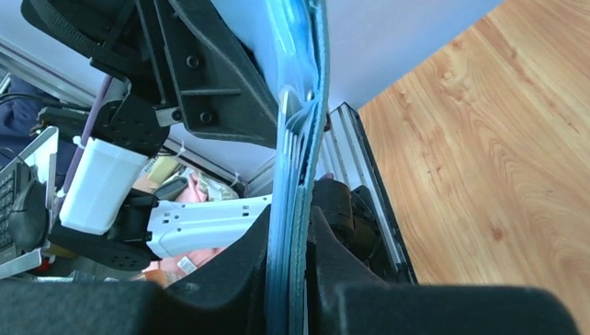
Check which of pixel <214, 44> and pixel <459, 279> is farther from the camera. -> Pixel <459, 279>.
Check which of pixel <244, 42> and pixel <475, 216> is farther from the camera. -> Pixel <475, 216>.
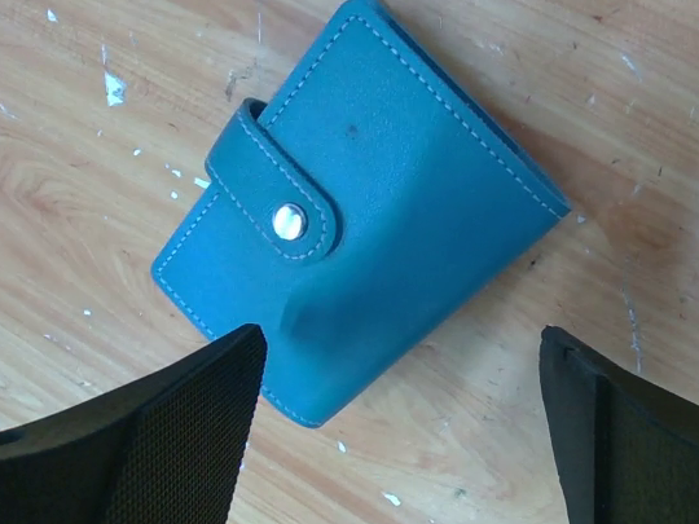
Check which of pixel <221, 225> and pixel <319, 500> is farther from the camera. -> Pixel <319, 500>.
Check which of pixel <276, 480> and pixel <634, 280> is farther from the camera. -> Pixel <276, 480>.
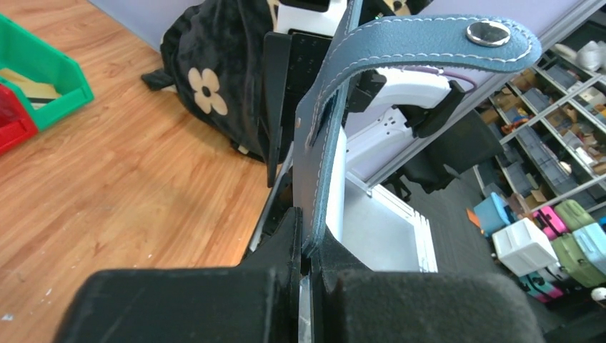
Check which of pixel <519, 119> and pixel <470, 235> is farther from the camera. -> Pixel <519, 119>.
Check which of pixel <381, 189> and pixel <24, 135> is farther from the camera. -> Pixel <381, 189>.
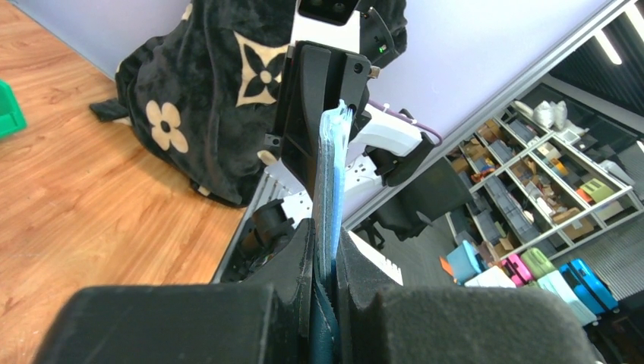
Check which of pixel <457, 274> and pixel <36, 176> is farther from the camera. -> Pixel <457, 274>.
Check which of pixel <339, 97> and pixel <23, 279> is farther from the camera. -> Pixel <23, 279>.
